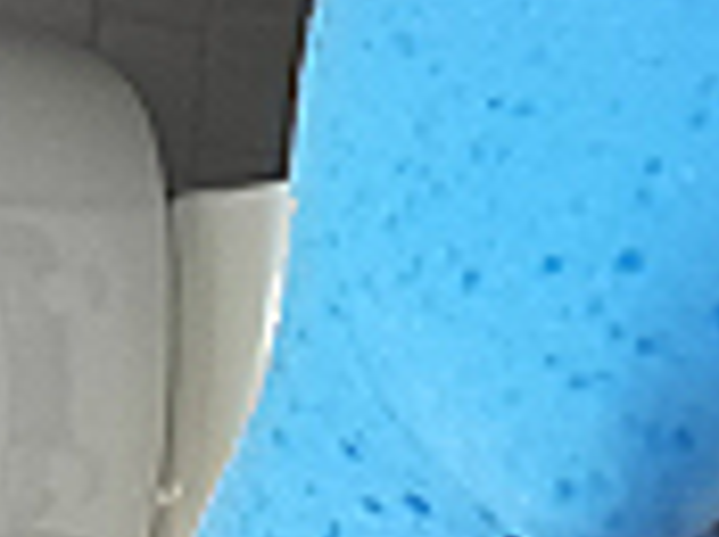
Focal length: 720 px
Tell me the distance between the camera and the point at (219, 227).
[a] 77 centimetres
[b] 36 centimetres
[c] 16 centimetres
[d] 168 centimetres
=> b
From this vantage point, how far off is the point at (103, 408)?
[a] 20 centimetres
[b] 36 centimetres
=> b
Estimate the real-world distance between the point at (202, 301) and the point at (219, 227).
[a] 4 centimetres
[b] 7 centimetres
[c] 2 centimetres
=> a
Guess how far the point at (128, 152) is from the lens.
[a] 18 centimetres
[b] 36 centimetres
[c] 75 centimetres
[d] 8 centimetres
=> b
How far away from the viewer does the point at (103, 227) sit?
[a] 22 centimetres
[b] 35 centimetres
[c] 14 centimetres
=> b
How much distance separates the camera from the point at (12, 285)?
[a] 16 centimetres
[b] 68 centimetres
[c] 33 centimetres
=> c
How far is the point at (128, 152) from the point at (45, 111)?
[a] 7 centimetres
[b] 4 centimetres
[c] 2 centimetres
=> b
